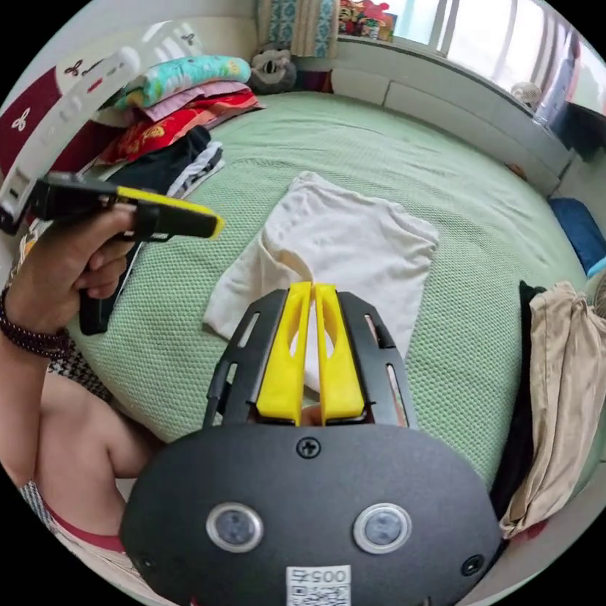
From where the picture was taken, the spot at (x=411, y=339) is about 23.4 centimetres away.
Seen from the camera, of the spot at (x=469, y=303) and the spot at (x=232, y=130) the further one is the spot at (x=232, y=130).
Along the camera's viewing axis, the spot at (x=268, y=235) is 27.1 centimetres out.
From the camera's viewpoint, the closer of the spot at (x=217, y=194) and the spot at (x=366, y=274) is the spot at (x=366, y=274).
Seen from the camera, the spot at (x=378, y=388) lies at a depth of 6.5 centimetres.
